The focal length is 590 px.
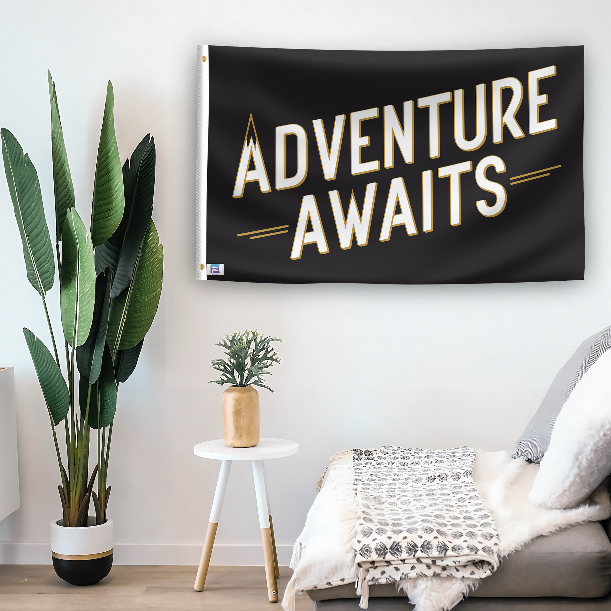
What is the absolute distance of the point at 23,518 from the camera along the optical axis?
231cm

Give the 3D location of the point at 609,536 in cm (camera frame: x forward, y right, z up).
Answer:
(136, 70, -53)

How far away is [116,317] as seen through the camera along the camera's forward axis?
206 cm

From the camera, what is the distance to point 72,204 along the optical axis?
2.09 metres

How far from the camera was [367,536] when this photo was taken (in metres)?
1.30

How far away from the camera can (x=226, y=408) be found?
6.29ft

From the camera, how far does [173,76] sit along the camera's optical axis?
2322 millimetres

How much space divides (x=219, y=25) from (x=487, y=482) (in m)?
1.92

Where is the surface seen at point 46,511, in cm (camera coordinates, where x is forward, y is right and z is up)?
(232, -102, -81)

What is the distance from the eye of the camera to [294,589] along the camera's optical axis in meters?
1.30

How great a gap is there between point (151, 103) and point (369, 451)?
1564mm

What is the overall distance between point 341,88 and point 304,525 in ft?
5.44

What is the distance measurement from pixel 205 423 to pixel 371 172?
1.17 m

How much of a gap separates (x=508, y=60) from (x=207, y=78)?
45.2 inches

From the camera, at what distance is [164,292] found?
232cm

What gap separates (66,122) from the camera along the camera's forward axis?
7.64 ft

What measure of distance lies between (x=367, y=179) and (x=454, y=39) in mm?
650

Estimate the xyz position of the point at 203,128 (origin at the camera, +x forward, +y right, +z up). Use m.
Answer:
(2.27, -0.39, 0.68)
